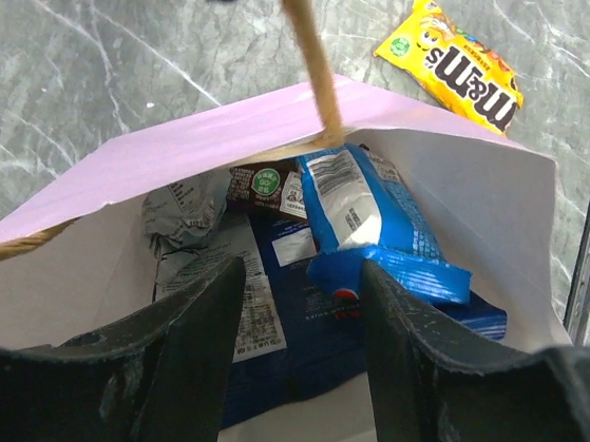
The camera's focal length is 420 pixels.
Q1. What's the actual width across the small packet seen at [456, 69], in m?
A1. The width of the small packet seen at [456, 69] is 0.051 m.

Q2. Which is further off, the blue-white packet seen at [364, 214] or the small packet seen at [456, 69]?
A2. Seen from the camera, of the blue-white packet seen at [364, 214] and the small packet seen at [456, 69] the further one is the small packet.

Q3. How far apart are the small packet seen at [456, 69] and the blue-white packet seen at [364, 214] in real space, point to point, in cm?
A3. In the real scene, the small packet seen at [456, 69] and the blue-white packet seen at [364, 214] are separated by 21.1 cm, point to point.

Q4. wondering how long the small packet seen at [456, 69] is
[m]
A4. The true length of the small packet seen at [456, 69], not its pixel size, is 0.107 m.

